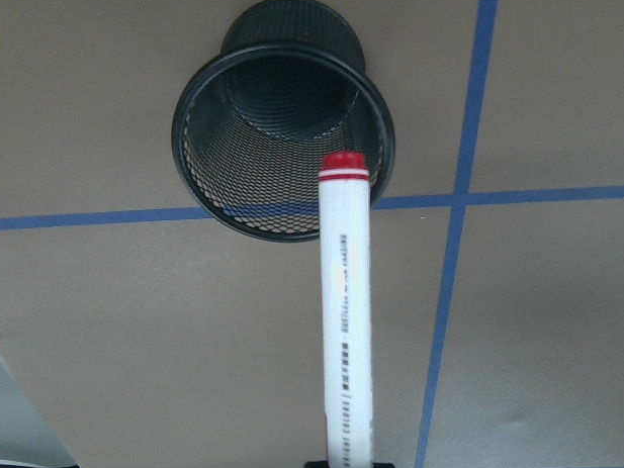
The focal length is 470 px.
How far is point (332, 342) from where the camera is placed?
0.421 ft

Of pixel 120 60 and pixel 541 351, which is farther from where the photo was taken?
pixel 541 351

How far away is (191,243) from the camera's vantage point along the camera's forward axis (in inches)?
13.77

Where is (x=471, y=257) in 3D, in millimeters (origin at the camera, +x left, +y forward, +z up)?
(-120, 353, -18)

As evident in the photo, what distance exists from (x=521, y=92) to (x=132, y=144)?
0.790 ft

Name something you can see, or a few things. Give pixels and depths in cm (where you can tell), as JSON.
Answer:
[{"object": "black mesh cup", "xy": [283, 145]}, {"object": "red pen", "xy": [346, 316], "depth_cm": 12.6}]

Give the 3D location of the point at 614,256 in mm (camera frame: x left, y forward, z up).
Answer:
(-227, 350, -17)

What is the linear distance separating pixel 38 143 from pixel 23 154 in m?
0.015

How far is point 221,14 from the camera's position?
0.254 m

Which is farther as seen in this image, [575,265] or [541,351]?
[541,351]

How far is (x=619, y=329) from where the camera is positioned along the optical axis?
399 mm

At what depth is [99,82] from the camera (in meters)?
0.278

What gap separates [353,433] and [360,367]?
0.019 meters

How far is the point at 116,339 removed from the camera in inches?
16.37

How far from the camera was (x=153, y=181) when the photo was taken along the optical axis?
319mm

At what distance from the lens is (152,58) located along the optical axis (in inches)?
10.59

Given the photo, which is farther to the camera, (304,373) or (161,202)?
(304,373)

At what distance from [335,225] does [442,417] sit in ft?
1.399
